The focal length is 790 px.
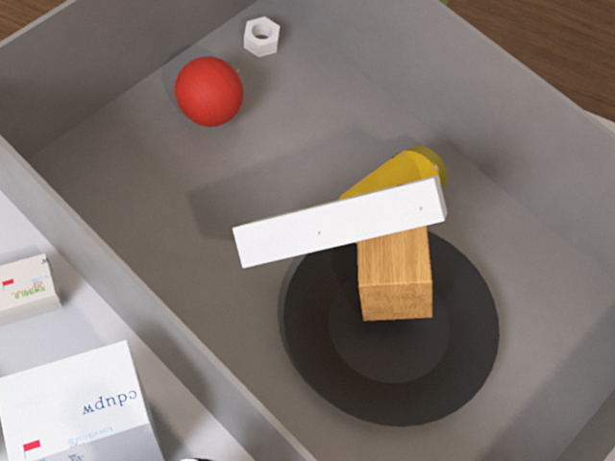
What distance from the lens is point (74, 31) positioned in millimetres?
750

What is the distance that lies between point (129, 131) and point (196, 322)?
0.236 m

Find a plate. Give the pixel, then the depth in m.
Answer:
[391, 351], 0.767 m

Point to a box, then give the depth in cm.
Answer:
(341, 222), 64.8 cm

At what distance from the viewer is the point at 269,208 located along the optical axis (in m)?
0.832

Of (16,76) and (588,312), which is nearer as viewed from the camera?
(16,76)

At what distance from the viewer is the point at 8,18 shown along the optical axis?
1998mm

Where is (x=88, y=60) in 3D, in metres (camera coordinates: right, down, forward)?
(-0.222, -0.173, 0.796)

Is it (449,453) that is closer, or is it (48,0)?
(449,453)

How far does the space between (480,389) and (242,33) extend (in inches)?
19.31

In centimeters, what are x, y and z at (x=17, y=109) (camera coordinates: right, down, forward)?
(-28.4, -11.8, 76.7)

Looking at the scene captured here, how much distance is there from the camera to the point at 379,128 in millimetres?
891

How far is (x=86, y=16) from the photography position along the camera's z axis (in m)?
0.750

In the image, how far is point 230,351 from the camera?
757 mm

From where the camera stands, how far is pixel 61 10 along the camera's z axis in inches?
28.23

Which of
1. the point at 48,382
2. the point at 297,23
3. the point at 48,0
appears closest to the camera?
the point at 48,382

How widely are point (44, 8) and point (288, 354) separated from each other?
5.200 ft

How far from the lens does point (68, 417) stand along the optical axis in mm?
556

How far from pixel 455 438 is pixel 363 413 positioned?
0.300 ft

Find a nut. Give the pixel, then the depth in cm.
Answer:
(261, 29), 93.0 cm

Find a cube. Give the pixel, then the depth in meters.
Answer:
(395, 276), 0.702 meters
